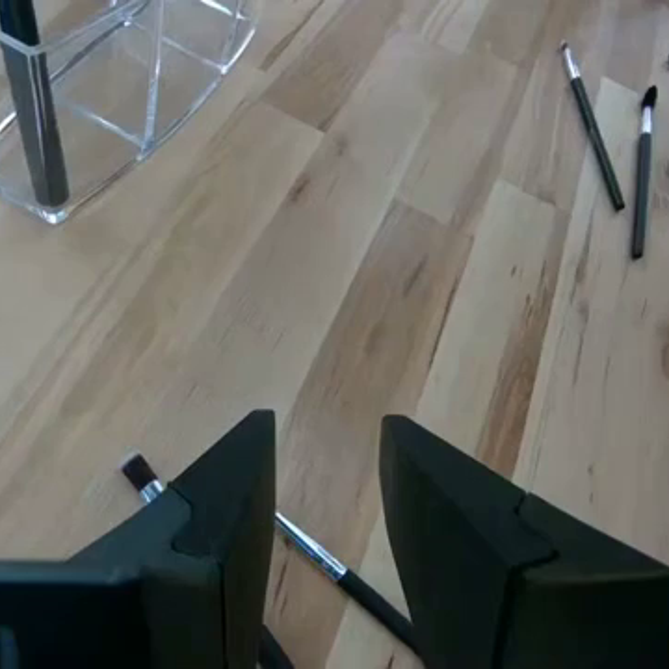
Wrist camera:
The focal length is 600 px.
Operator: In a left-right mirrored copy of this photo, which side shows the thin black-handled makeup brush at x=567, y=54, right or left?
Robot: left
Operator: Which way, right or left, should a helper shove the thin black-handled makeup brush at x=567, y=54, as seen by the camera, so the gap between it and the gripper shrinks?
Robot: left
Operator: The thin dark-handled makeup brush at x=649, y=95 lands on which side, left or right, if the image is flipped side-to-side?
Robot: left
